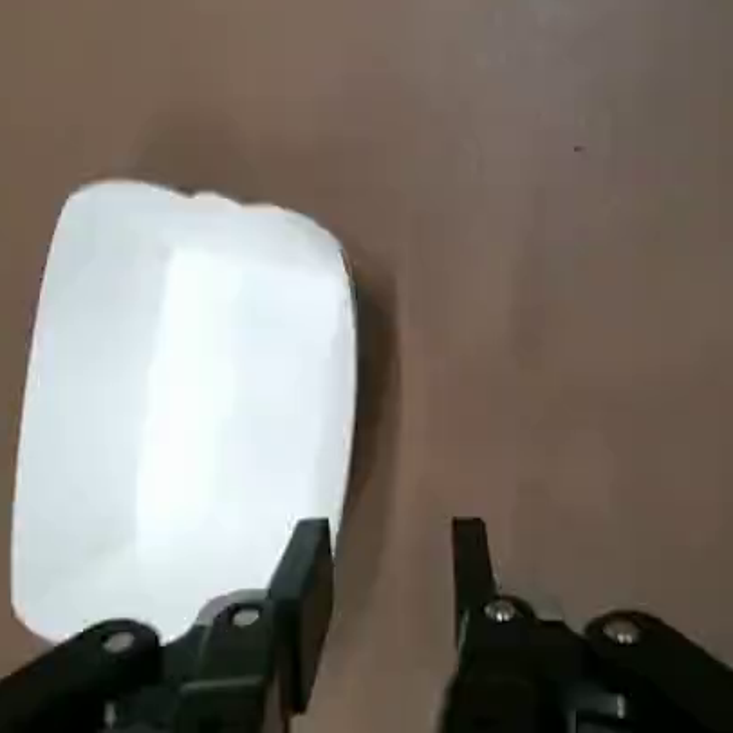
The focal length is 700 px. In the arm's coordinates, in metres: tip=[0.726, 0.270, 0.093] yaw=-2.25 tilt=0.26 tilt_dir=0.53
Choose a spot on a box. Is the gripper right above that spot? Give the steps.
Box: pixel (186, 410)
Going straight down, the gripper lands at: (467, 457)
Offset right in the picture ≈ -0.102 m
Offset up in the picture ≈ 0.013 m
Picture right, in the arm's axes = (cos(yaw), sin(yaw)) = (cos(-2.25), sin(-2.25)) = (-0.628, -0.778)
Picture up, in the arm's axes = (-sin(yaw), cos(yaw)) = (0.778, -0.628)
Move = offset right · picture right + offset up · picture up = -0.102 · (-0.628, -0.778) + 0.013 · (0.778, -0.628) = (0.074, 0.071) m
Target = tip + move = (0.726, 0.270) + (0.074, 0.071) = (0.800, 0.341) m
Distance to move = √(0.074² + 0.071²) = 0.103 m
Lined up (within 0.02 m)? 0.103 ≥ 0.02, so no
